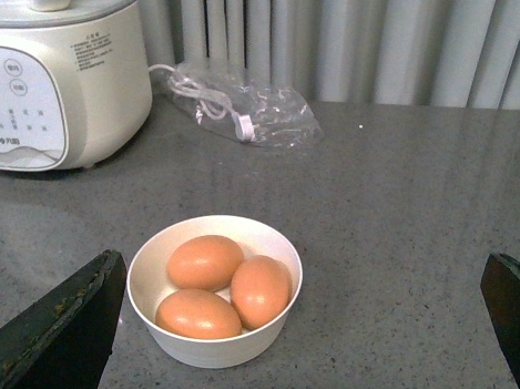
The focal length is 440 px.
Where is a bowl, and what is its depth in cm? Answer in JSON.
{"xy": [150, 285], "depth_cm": 32.1}
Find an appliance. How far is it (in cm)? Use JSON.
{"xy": [31, 72], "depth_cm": 40.6}
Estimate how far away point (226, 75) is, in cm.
65.9
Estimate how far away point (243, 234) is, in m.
0.35
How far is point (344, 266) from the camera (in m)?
0.38
